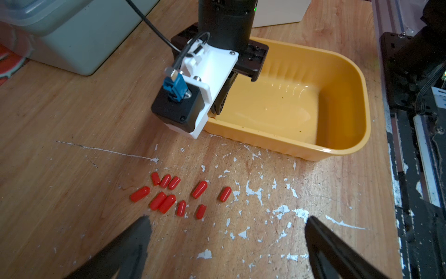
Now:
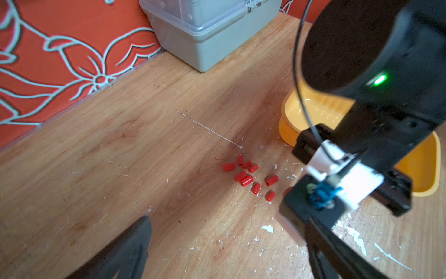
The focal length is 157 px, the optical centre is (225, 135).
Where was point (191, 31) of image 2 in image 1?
[17, 20]
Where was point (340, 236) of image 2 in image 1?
[289, 225]
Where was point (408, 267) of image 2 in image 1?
[361, 227]
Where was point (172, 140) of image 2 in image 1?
[56, 186]
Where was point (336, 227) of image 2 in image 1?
[283, 215]
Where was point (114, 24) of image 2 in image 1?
out of view
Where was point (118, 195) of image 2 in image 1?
out of view
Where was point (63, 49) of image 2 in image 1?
out of view
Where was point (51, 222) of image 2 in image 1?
out of view
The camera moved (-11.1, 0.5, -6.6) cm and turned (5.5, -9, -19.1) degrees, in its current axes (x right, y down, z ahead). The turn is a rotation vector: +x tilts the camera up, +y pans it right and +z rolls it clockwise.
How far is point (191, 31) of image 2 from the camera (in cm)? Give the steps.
Same point in image 1: (17, 20)
Lens distortion: small, but non-square pixels can throw off triangulation
Depth ≈ 32.3 cm
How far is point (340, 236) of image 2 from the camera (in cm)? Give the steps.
Same point in image 1: (289, 225)
Lens distortion: small, but non-square pixels can throw off triangulation
Depth ≈ 24.5 cm
